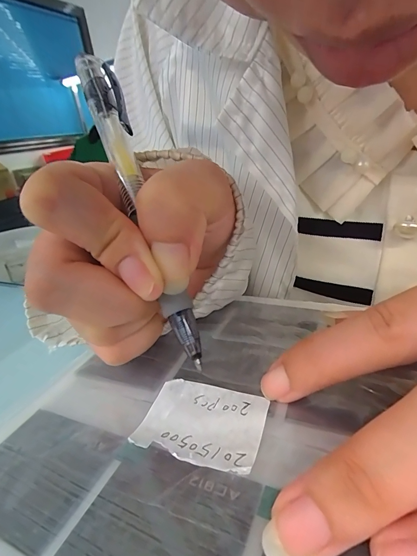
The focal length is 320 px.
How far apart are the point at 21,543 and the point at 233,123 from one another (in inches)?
6.89

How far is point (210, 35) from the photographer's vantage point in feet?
0.52

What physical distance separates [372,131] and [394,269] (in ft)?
0.24

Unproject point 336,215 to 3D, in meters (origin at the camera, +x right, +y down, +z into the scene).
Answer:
(0.072, -0.035, 0.183)

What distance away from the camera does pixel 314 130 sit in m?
0.17

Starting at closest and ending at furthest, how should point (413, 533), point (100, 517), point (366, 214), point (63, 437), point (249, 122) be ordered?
point (413, 533) → point (100, 517) → point (63, 437) → point (249, 122) → point (366, 214)

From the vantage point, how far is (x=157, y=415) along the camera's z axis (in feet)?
0.37

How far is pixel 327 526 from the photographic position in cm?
6.6

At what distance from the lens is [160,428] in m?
0.11

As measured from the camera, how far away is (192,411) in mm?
113

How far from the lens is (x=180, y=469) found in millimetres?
93

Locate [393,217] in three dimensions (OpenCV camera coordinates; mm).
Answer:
(100, -33, 175)

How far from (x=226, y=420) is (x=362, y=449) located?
49 millimetres

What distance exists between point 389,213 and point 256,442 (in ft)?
0.46

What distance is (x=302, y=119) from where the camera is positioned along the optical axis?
0.562 ft

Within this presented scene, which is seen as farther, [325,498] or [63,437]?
[63,437]

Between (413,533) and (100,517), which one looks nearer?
(413,533)

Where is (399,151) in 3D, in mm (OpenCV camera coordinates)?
(94, -62, 159)

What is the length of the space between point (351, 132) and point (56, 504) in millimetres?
192

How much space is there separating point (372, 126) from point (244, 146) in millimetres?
63

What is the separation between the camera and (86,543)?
0.08 meters

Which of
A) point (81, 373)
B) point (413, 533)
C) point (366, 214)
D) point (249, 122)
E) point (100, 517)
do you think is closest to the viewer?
point (413, 533)

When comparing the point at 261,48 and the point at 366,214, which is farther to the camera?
the point at 366,214
